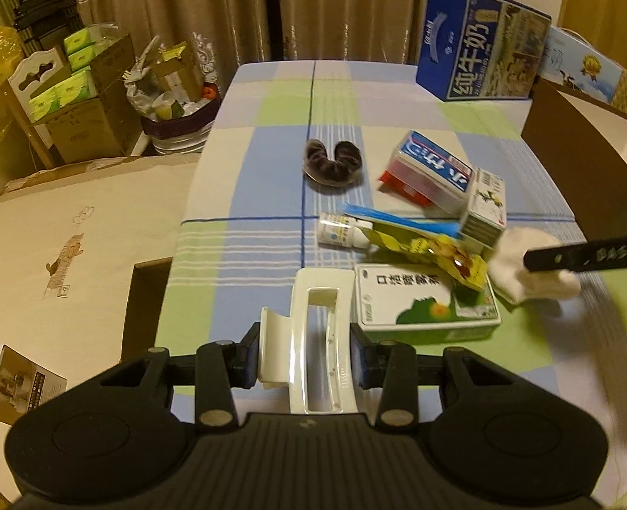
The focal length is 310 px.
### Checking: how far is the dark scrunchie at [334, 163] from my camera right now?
Approximately 0.299m

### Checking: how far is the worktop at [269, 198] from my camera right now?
Approximately 0.316m

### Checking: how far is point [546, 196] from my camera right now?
Approximately 0.329m

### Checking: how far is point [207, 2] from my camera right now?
Approximately 1.013m

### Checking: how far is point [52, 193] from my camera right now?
Approximately 0.766m

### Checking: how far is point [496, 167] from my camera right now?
Approximately 0.358m

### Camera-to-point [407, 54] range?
Approximately 1.226m

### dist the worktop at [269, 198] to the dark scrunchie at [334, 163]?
Approximately 0.075m

